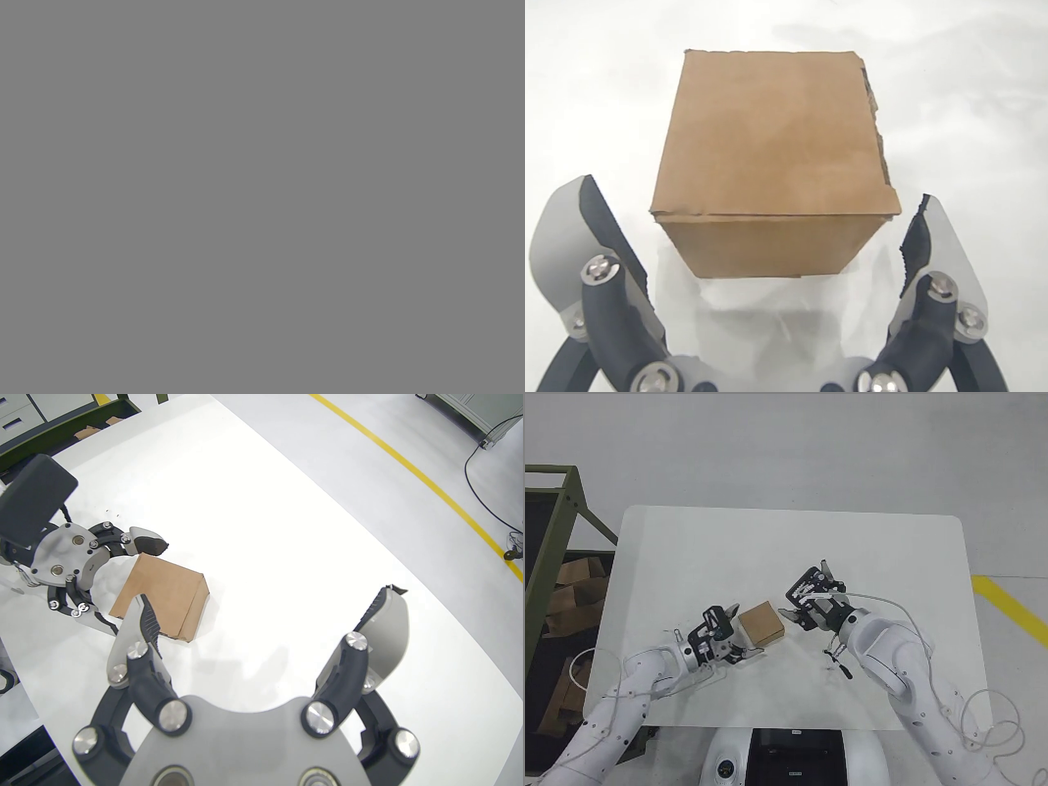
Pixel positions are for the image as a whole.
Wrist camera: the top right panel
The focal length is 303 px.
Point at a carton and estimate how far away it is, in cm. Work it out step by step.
Pixel: (771, 144)
Opposite edges: (660, 163), (886, 166)
Size in pixels = √((886 − 660)² + (166 − 163)²) = 226 px
True size ≈ 7.8 cm
Depth = focal length × true size / size in pixels = 303 × 7.8 / 226 = 10.5 cm
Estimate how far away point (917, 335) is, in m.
0.068
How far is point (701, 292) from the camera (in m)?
0.160
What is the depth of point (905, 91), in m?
0.239
